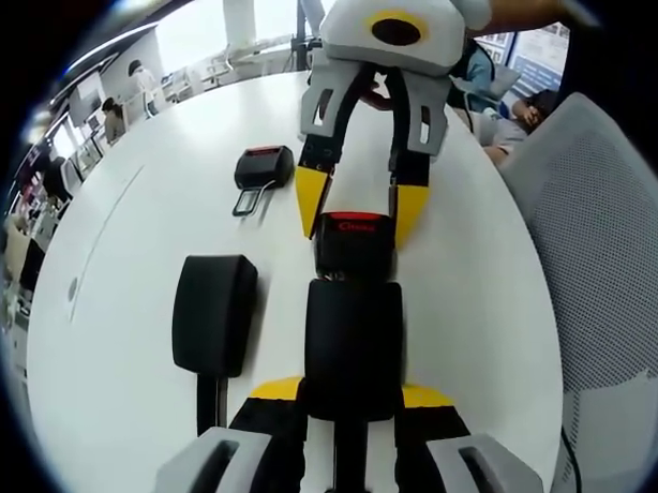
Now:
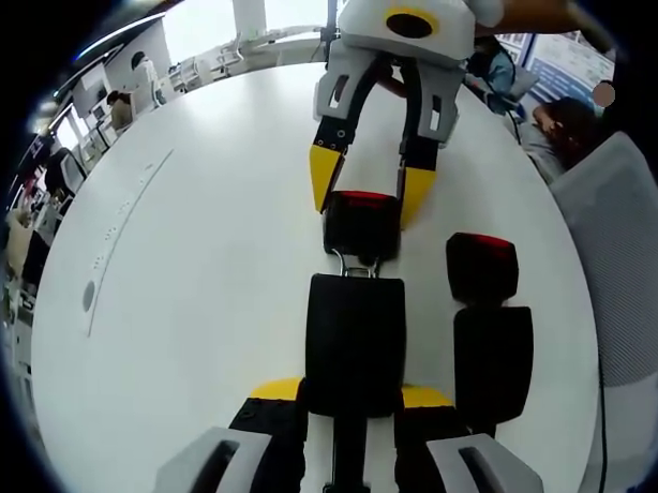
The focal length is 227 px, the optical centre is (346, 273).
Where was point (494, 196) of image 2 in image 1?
hidden
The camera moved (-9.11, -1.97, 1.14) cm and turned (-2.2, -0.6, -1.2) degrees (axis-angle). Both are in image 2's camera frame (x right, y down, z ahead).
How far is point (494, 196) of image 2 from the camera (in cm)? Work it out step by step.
In image 1: hidden, so can't triangulate
Estimated depth ≈ 19.2 cm
